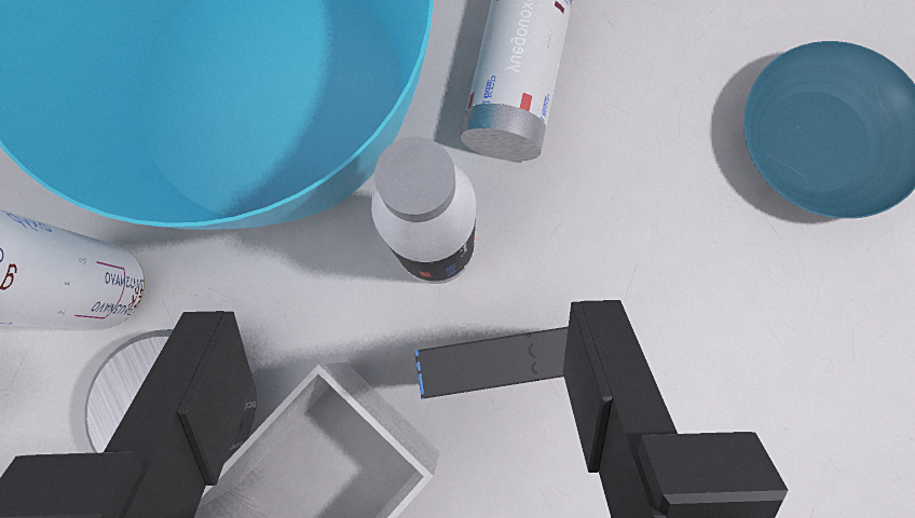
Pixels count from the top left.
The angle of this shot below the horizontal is 81 degrees.
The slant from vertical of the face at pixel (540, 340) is 90 degrees.
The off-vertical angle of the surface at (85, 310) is 0 degrees.
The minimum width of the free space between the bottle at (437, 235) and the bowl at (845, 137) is 16.7 centimetres.
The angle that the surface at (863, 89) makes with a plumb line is 49 degrees.
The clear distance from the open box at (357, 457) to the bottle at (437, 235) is 6.5 centimetres.
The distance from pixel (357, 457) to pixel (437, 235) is 16.6 centimetres.
